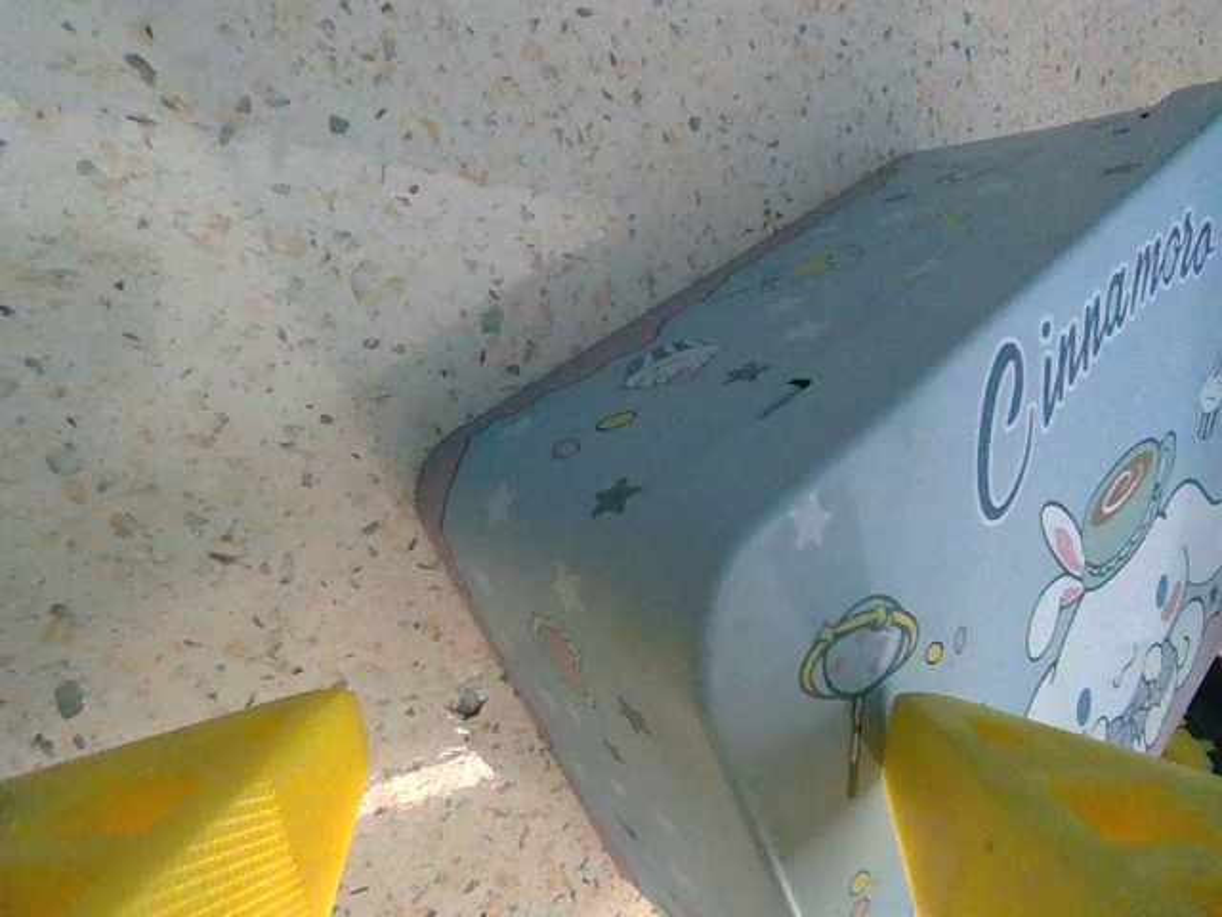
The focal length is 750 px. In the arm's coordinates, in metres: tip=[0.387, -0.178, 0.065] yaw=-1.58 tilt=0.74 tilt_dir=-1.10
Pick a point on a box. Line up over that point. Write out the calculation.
Box: pixel (802, 497)
Where the gripper would land: (621, 730)
Gap right in the picture ≈ 0.007 m
Gap up in the picture ≈ 0.033 m
Picture right, in the arm's axes = (cos(yaw), sin(yaw)) = (cos(-1.58), sin(-1.58)) = (-0.009, -1.000)
Picture up, in the arm's axes = (-sin(yaw), cos(yaw)) = (1.000, -0.009)
Move = gap right × picture right + gap up × picture up = 0.007 × (-0.009, -1.000) + 0.033 × (1.000, -0.009) = (0.033, -0.007) m
Goal = tip + move = (0.387, -0.178) + (0.033, -0.007) = (0.420, -0.185) m
Length of the move = √(0.033² + (-0.007)²) = 0.034 m
Lined up to begin with (within 0.02 m)? 0.034 ≥ 0.02, so no
